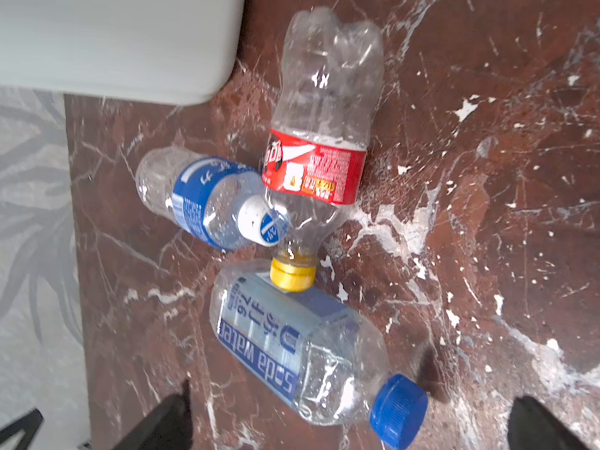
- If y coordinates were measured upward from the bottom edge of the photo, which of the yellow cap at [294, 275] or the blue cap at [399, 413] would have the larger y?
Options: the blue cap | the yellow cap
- the yellow cap
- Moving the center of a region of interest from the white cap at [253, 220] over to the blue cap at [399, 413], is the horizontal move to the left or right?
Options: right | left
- right
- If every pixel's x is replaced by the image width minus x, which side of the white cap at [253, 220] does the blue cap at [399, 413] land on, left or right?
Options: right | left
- left
